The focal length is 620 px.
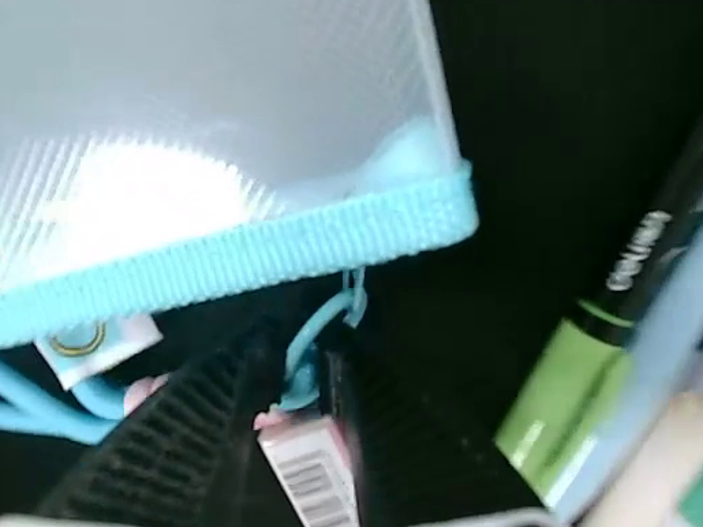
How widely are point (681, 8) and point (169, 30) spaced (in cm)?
8.8

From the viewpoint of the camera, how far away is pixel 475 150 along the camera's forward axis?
0.12 m

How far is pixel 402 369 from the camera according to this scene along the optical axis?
0.11 meters

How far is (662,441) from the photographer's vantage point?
124mm

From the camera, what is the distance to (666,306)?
0.371 feet

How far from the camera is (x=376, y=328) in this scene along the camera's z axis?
0.422 ft

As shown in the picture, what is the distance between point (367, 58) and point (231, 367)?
0.197 feet

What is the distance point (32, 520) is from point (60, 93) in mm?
77

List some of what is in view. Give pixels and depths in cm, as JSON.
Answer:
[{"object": "green marker", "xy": [571, 396], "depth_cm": 11.9}, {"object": "barcode", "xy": [311, 489], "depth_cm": 12.8}, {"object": "pouch", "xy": [167, 103], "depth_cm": 11.5}]

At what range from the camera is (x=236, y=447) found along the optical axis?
0.10 meters

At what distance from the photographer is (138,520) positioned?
8.2cm

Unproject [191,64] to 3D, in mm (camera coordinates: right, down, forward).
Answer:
(-29, -36, 112)

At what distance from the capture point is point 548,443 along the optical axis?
12.2 cm

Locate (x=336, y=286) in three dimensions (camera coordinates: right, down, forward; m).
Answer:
(-0.003, 0.005, 0.124)

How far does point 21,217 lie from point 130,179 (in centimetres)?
2.6
